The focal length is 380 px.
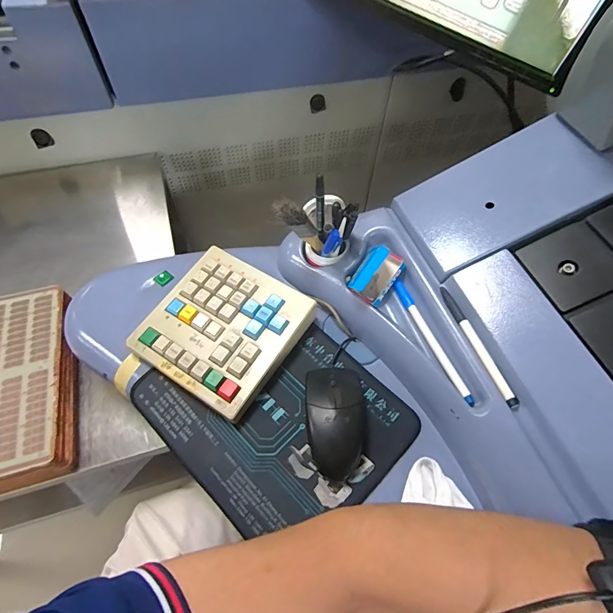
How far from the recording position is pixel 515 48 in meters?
0.449

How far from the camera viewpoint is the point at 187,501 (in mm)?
537

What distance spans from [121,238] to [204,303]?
352mm

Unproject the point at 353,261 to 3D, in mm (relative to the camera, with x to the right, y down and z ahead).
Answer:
(55, -53, 447)

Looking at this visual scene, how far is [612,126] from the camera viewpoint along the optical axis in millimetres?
367

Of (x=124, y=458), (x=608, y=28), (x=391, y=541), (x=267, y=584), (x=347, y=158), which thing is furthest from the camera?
(x=347, y=158)

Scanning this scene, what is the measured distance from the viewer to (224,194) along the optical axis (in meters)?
0.933

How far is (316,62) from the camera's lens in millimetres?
702

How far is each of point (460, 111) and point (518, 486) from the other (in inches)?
33.40

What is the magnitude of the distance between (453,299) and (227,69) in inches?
22.78

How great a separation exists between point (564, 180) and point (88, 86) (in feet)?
2.357

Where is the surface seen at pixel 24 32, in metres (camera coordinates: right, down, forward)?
(-0.397, -0.385, 0.535)

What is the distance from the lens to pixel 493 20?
44.2cm

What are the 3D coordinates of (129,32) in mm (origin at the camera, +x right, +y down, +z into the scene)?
(-261, -404, 560)

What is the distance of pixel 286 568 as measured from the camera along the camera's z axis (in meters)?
0.219

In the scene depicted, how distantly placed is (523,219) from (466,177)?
0.271ft

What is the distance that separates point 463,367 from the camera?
371 millimetres

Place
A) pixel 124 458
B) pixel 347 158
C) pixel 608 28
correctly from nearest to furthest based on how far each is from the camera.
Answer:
pixel 608 28, pixel 124 458, pixel 347 158

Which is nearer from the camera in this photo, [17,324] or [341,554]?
[341,554]

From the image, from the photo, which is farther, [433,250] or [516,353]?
[433,250]

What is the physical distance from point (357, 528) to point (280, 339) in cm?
21.0

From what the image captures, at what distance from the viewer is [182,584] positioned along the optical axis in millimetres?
203

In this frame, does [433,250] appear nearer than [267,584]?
No
